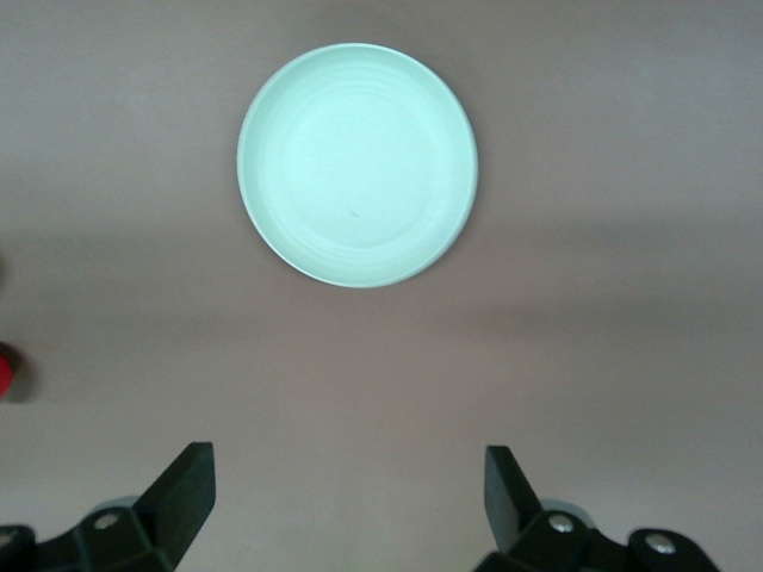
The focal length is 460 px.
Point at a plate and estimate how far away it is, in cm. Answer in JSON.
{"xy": [359, 149], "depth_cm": 45.1}
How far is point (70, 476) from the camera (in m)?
0.589
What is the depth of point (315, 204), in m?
0.467
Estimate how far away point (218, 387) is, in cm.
54.1
